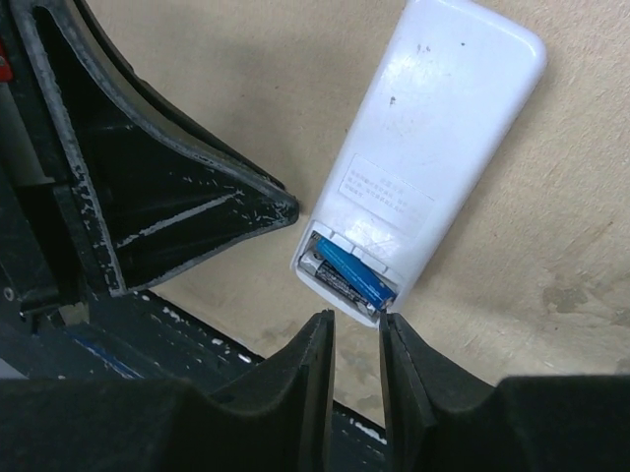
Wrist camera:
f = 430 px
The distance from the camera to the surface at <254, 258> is 9.1 inches.
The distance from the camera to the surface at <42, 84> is 4.5 inches.
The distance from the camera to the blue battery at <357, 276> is 7.1 inches.
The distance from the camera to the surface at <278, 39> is 7.7 inches.
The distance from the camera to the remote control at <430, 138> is 6.1 inches.
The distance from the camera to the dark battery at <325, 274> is 7.7 inches.
